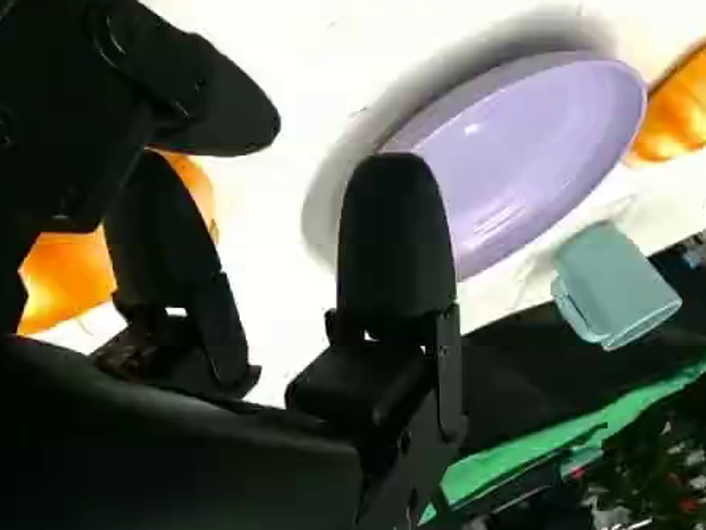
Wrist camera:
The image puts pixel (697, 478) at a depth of 306.3 centimetres.
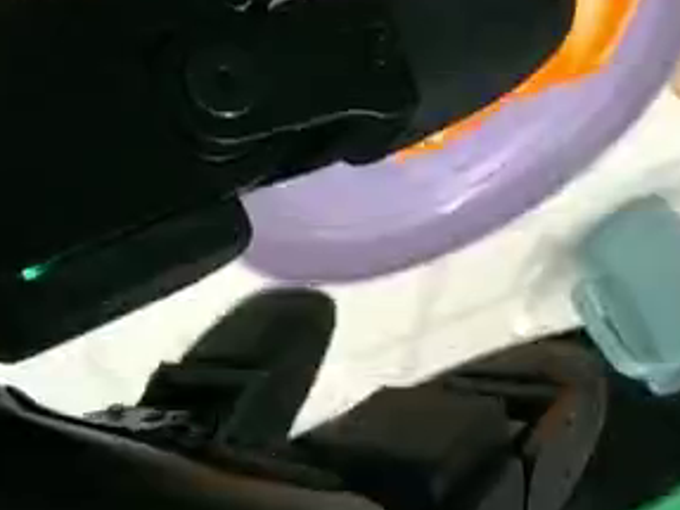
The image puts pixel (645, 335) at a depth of 50.7 centimetres.
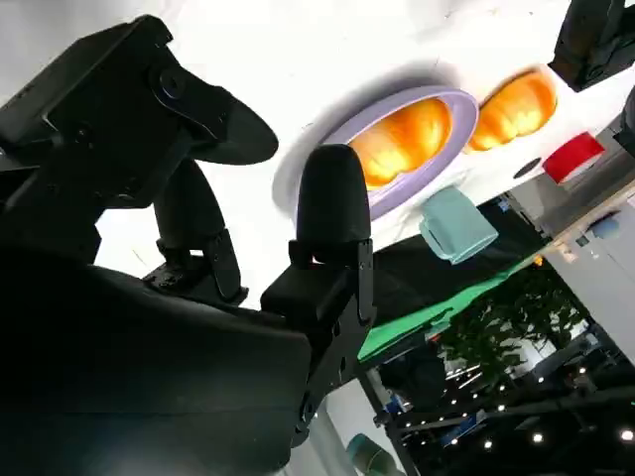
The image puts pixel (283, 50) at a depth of 21.2 centimetres.
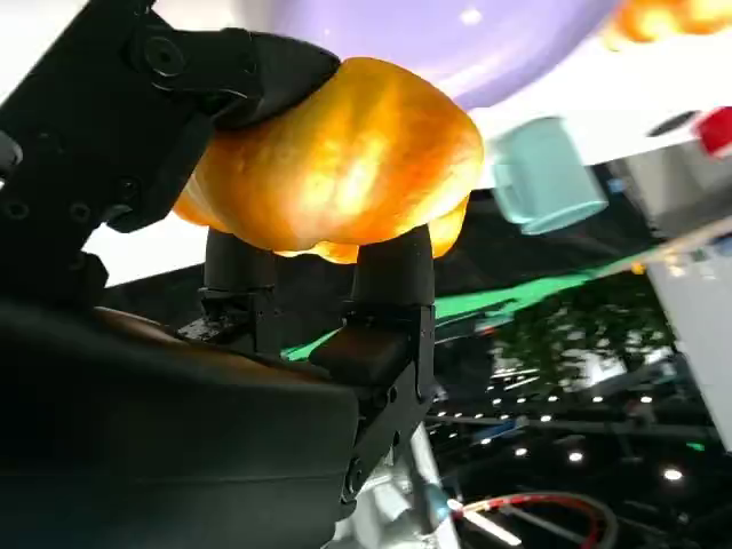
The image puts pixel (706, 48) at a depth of 38.2 centimetres.
